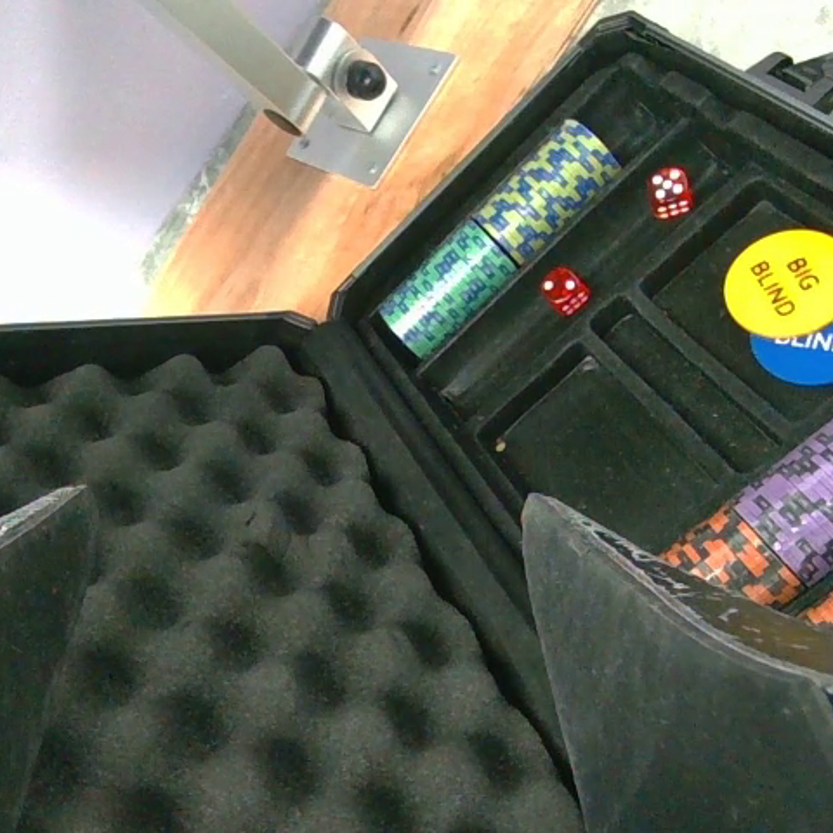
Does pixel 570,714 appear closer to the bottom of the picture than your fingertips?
Yes.
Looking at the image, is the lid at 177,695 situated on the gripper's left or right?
That's left.
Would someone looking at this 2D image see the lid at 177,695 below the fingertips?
Yes.
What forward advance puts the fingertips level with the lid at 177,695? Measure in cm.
0.7 cm more.
